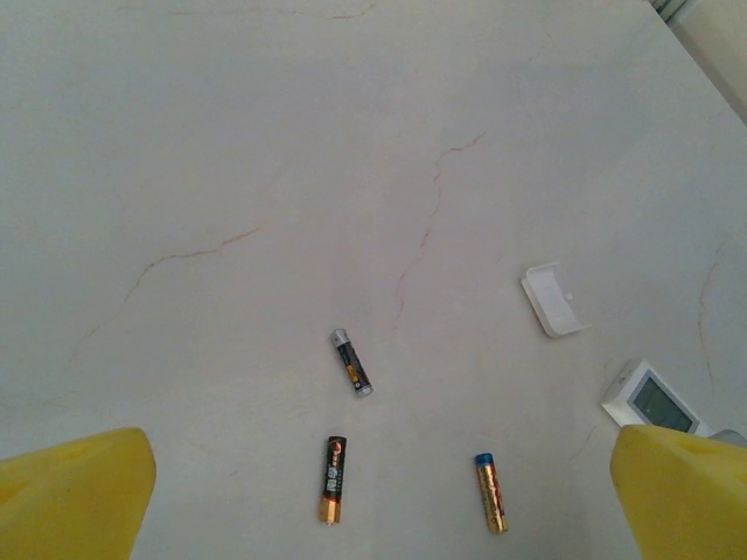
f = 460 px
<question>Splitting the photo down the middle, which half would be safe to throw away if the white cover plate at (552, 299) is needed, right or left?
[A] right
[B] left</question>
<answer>[B]</answer>
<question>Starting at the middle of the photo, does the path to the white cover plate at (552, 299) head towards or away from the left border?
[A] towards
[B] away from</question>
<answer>[B]</answer>
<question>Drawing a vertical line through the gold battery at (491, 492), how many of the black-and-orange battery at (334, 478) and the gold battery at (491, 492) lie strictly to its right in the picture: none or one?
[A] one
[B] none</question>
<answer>[B]</answer>
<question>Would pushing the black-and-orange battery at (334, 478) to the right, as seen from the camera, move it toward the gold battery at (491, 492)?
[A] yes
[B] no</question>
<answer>[A]</answer>
